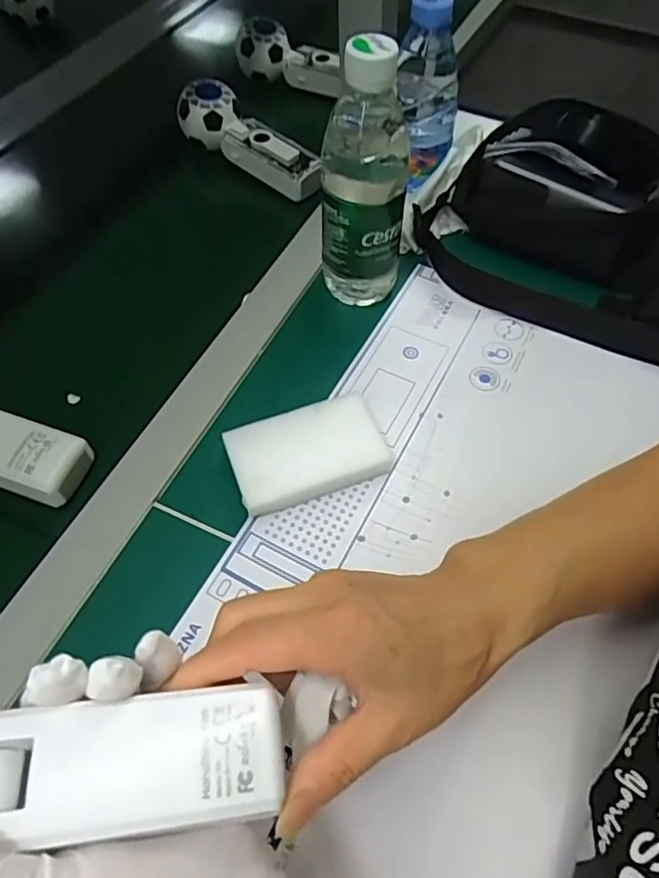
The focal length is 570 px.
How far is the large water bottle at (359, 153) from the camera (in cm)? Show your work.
Edge pixels: (364, 32), (364, 306)
Real size ≈ 19.6 cm
Apparent size = 306 − 32 = 274 px
Depth = focal length × real size / apparent size = 570 × 19.6 / 274 = 40.8 cm
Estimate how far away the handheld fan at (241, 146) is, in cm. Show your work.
Edge pixels: (179, 95), (320, 181)
Real size ≈ 16.3 cm
Apparent size = √((320 − 179)² + (181 − 95)²) = 165 px
Depth = focal length × real size / apparent size = 570 × 16.3 / 165 = 56.3 cm
